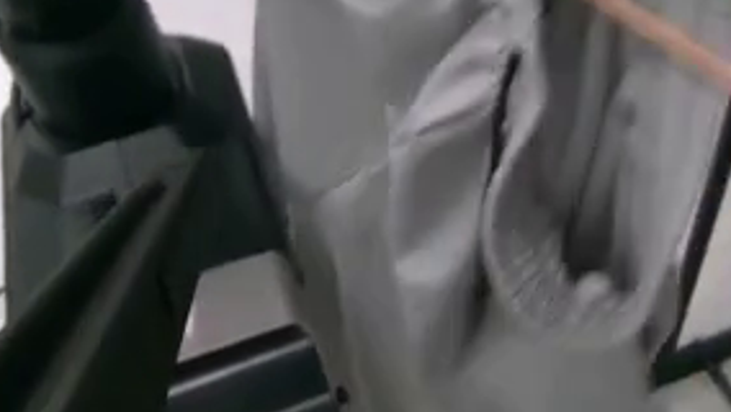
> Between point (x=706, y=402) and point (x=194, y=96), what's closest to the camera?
point (x=194, y=96)
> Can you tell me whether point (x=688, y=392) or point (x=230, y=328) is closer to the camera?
point (x=230, y=328)
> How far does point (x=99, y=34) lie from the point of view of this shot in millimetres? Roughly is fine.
484 millimetres
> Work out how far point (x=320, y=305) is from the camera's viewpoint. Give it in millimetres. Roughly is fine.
450 millimetres
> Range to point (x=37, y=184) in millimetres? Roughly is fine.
516 millimetres
